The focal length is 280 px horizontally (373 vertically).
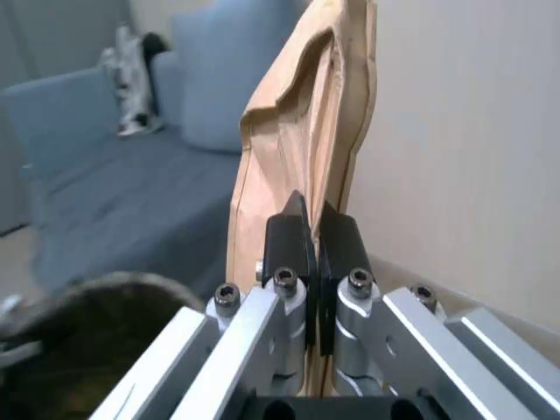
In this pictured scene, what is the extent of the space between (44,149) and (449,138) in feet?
6.239

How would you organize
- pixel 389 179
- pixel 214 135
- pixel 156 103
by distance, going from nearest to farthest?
pixel 389 179, pixel 214 135, pixel 156 103

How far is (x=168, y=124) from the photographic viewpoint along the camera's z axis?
1.537 metres

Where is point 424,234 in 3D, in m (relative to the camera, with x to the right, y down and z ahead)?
(0.412, 0.051, 0.803)

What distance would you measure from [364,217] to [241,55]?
0.556 m

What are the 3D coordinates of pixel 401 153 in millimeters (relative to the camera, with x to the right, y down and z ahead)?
(327, -115, 766)

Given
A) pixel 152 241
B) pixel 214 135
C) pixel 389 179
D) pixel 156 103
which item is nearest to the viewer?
pixel 152 241

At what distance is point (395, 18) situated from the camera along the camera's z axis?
0.648 m

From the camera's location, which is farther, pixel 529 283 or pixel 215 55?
pixel 215 55

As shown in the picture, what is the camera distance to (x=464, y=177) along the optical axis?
26.48 inches

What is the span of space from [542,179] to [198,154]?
3.322 feet

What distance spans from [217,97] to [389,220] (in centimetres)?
65.7

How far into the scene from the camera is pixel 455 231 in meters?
0.735

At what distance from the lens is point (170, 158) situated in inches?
43.76

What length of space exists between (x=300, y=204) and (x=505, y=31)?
617 mm

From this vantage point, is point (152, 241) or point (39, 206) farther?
point (39, 206)

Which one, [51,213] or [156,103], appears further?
[156,103]

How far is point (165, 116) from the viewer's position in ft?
5.029

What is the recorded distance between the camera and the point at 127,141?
4.632 ft

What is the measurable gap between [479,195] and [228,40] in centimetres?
77.7

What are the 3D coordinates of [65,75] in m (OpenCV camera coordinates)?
(-1.165, -0.550, 1.529)

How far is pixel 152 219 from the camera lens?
748 mm

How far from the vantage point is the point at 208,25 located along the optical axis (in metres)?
0.943
